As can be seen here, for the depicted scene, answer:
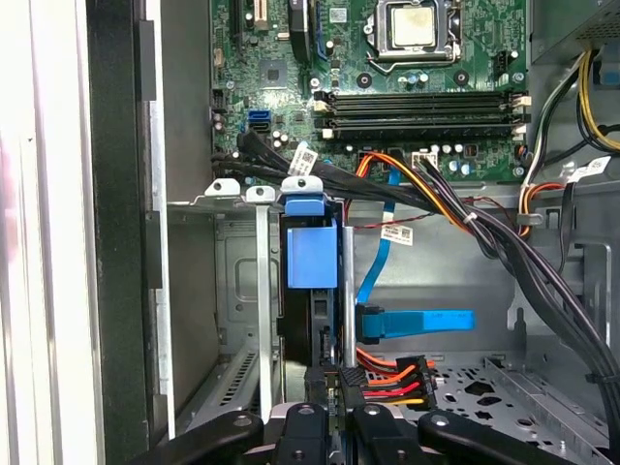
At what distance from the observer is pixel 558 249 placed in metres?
0.242

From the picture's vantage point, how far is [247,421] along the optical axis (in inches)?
3.99

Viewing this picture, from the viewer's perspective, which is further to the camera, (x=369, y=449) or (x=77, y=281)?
(x=77, y=281)

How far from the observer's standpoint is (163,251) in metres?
0.157

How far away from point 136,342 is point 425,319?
136 millimetres

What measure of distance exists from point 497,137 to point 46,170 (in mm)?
378

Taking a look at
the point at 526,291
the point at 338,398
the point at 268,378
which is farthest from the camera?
the point at 526,291

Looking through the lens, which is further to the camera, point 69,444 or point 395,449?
point 69,444

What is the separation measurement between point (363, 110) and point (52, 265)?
29.7cm

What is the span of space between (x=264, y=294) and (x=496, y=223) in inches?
6.38

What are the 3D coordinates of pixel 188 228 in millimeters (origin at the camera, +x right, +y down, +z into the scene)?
(-78, -7, 251)

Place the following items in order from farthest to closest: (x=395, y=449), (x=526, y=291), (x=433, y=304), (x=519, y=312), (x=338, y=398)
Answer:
(x=433, y=304) → (x=519, y=312) → (x=526, y=291) → (x=338, y=398) → (x=395, y=449)

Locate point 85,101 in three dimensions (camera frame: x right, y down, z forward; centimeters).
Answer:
(-19.3, -11.9, 32.9)

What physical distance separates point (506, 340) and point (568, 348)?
6.3 centimetres

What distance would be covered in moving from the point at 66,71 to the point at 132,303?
28.2 cm

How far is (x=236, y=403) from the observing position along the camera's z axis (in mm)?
221

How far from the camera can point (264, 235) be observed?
6.62 inches

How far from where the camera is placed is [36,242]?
1.098ft

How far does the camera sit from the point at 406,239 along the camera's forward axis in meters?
0.266

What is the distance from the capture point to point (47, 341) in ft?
1.107

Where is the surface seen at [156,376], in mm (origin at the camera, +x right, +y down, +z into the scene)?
(-63, 58, 159)

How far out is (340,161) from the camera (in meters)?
0.300

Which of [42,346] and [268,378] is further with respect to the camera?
[42,346]
